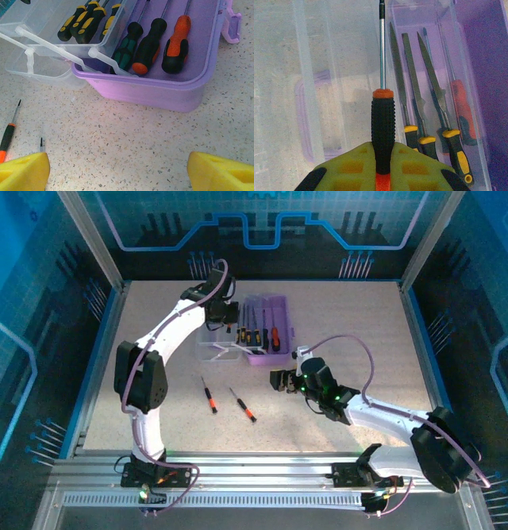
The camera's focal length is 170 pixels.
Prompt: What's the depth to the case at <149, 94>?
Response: 18.1 cm.

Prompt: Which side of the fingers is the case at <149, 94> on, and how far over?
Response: Right by 3.5 cm.

